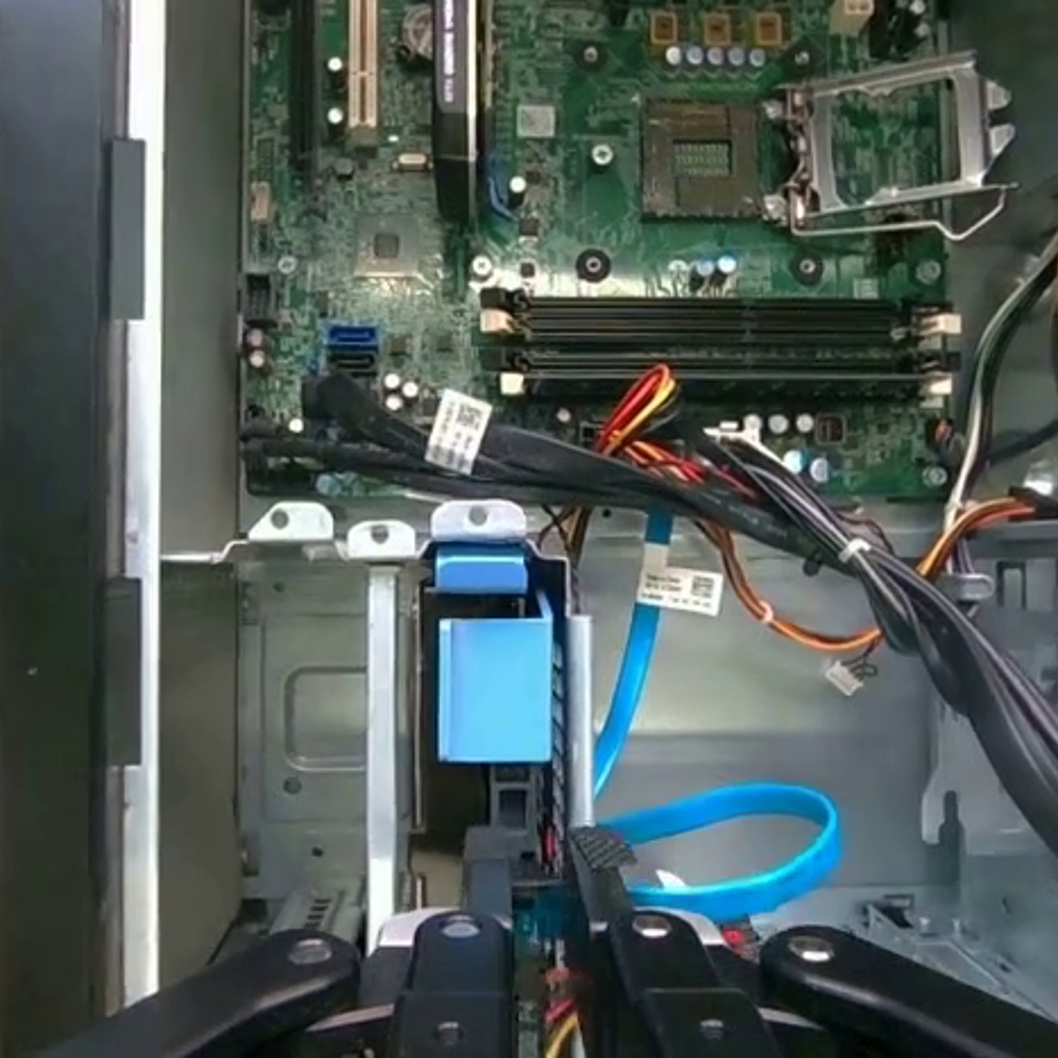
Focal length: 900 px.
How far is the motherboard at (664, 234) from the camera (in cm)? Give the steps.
Physical span ≈ 24.0 cm
Opposite edges: (245, 234), (941, 234)
Span in the image = 941 − 245 = 696 px
Distance from the camera = focal length × physical span / span in the image = 900 × 24.0 / 696 = 31.0 cm
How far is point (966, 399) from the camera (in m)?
0.32
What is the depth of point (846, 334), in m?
0.30
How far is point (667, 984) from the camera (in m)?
0.10
